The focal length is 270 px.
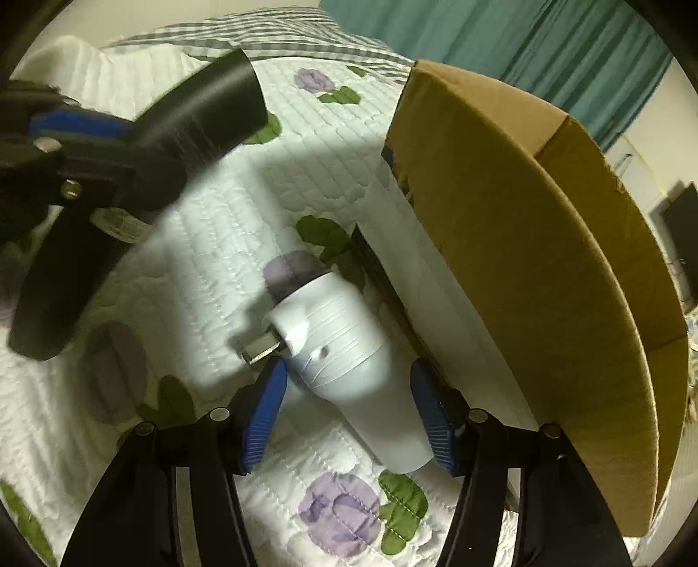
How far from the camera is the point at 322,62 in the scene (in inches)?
7.51

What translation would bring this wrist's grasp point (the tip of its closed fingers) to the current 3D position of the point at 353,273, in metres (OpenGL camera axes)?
(0.001, 0.046, -0.002)

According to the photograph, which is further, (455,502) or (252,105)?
(455,502)

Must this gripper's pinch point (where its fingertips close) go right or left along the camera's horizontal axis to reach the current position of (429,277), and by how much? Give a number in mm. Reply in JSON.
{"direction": "right", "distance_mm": 26}

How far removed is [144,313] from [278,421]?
7.3cm

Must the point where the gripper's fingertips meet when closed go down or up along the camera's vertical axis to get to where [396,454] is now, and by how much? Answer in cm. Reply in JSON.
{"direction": "down", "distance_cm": 2.5}

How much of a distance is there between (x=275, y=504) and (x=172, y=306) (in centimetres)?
9.3

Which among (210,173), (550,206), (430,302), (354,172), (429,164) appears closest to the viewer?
(550,206)

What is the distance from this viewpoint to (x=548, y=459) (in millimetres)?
45

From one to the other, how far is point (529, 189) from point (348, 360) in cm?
6.9

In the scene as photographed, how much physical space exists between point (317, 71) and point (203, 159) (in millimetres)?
201

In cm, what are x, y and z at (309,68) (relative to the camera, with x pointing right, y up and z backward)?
(-3.6, 20.6, -18.0)

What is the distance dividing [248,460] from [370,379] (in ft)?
0.149

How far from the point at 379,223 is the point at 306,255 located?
40 mm

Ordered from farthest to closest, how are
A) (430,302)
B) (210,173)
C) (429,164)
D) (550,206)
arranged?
(210,173) > (430,302) > (429,164) > (550,206)

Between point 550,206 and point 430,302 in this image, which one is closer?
point 550,206

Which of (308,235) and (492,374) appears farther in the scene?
(308,235)

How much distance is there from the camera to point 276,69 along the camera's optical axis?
16.5 cm

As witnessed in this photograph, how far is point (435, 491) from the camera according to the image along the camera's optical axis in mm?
101

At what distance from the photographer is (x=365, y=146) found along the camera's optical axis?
0.539 ft

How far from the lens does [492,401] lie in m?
0.080

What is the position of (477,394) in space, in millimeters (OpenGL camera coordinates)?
(48, -38, -87)

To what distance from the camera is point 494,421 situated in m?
0.064

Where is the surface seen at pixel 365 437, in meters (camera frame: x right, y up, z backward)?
(0.007, -0.057, -0.096)

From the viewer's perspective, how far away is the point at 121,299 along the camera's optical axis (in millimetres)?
87

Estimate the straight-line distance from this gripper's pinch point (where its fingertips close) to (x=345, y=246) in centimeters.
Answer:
6.1

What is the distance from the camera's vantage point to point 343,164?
15.4 cm
